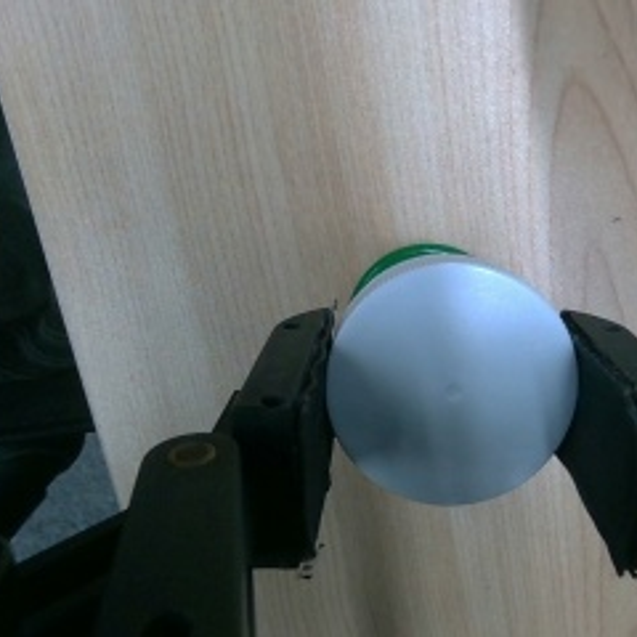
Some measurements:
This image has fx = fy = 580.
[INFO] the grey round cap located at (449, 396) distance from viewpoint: 8.4 cm
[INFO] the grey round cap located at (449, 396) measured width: 3.7 cm
